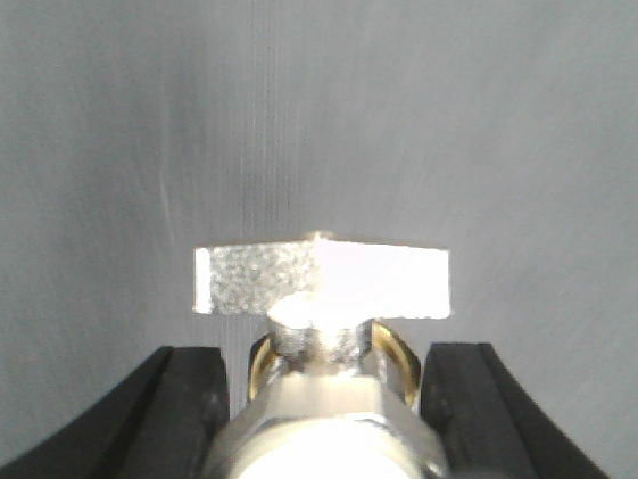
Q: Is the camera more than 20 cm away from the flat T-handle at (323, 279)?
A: no
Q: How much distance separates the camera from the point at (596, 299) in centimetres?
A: ~23.4 cm
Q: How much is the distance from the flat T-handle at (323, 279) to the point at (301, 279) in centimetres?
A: ~0.4 cm
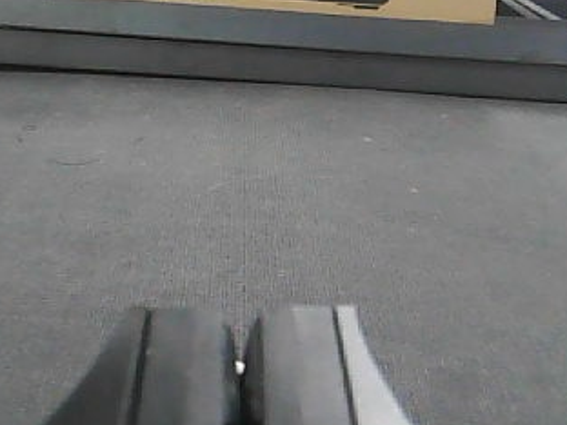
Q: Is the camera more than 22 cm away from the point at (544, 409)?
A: yes
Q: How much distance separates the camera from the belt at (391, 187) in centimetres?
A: ~66.3 cm
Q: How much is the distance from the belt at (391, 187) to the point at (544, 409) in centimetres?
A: ~26.9 cm
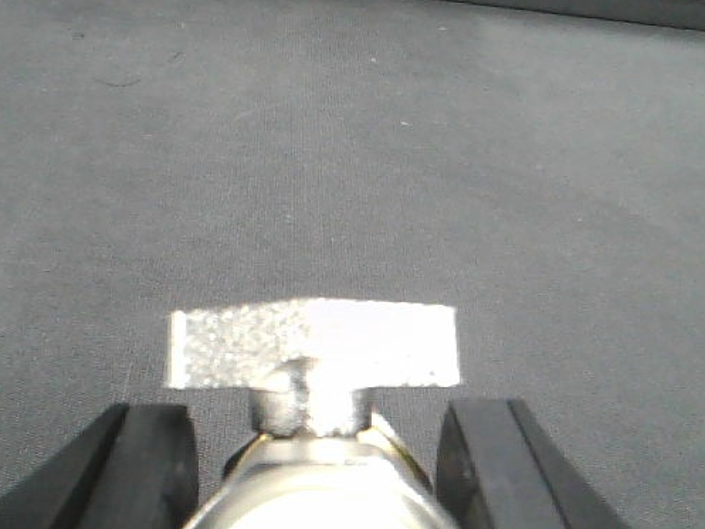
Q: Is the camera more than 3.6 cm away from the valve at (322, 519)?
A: yes
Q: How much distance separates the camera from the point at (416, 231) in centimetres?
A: ~53.7 cm
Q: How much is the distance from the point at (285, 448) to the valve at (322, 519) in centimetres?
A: ~1.3 cm
